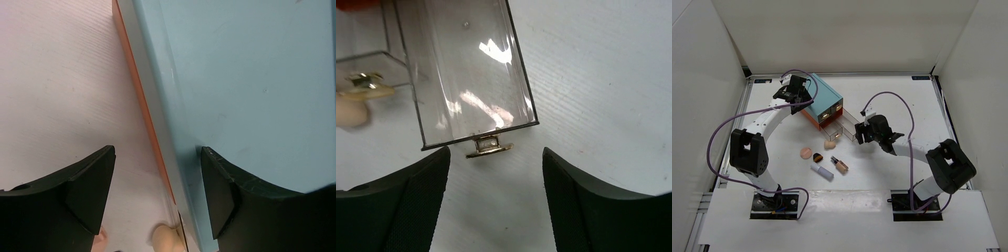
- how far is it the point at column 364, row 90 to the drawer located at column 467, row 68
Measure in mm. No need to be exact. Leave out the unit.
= 89
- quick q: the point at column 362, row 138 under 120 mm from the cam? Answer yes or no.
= No
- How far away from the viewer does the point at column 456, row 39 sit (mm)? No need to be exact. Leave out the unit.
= 202
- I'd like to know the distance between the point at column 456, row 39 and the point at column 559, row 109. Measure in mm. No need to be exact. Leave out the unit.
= 122
